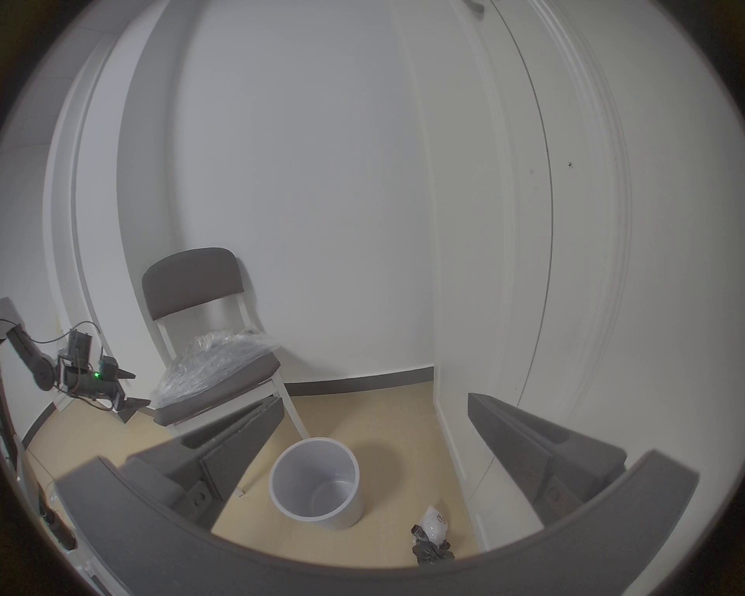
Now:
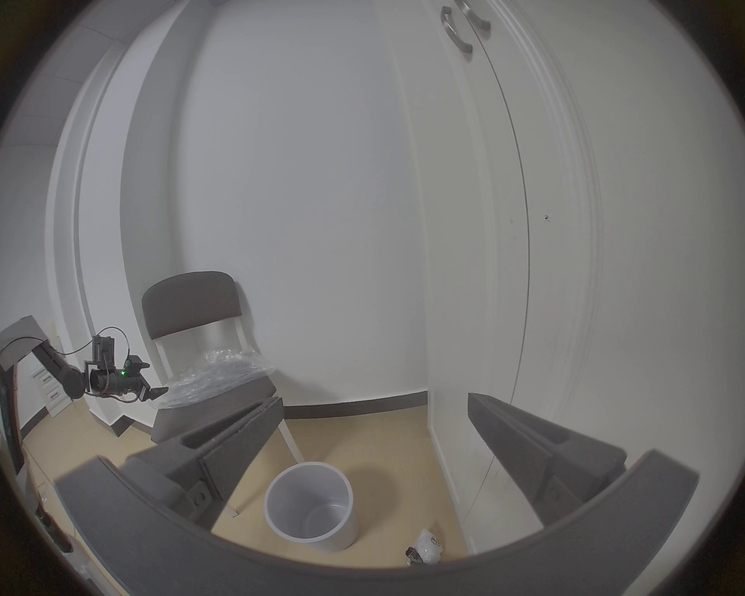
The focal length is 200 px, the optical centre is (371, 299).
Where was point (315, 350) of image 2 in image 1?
[320, 325]
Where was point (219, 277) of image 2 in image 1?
[219, 254]
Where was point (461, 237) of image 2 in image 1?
[476, 196]
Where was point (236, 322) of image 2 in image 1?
[239, 298]
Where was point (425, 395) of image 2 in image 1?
[431, 370]
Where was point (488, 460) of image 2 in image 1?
hidden
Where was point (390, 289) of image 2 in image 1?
[396, 261]
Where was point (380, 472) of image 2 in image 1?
[386, 448]
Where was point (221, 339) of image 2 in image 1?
[224, 317]
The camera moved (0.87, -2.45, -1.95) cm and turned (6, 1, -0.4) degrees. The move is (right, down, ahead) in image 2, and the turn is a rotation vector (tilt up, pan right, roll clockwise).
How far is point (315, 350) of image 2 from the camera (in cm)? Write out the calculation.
Same point in image 1: (320, 325)
Lens distortion: small
Without the rotation = (320, 325) rotated by (-6, -1, 0.4) degrees = (315, 346)
Disparity in y = 346 - 350 = -4 px, too small to triangulate
Depth by eye ~ 82.7 cm
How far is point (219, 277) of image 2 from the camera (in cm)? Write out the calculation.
Same point in image 1: (219, 254)
Lens distortion: too large to triangulate
Depth by eye ~ 67.4 cm
